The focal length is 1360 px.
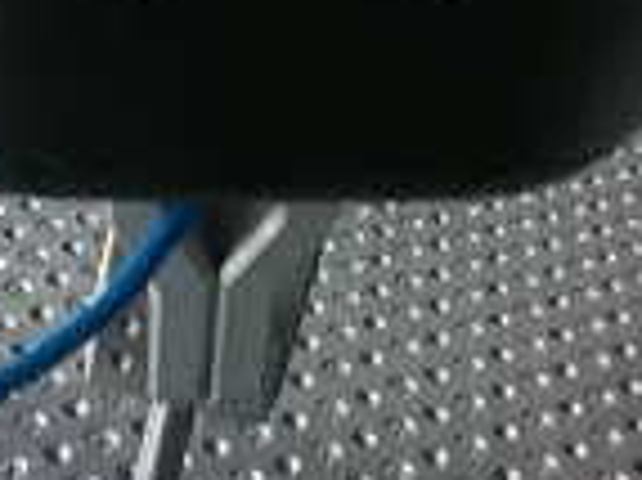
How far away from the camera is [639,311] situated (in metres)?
0.489

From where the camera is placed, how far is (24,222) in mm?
442

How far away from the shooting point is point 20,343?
1.261 feet

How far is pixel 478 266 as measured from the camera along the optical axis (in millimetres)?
488

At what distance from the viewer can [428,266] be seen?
0.479 m

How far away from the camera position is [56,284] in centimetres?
41.7

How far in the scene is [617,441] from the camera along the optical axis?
16.49 inches
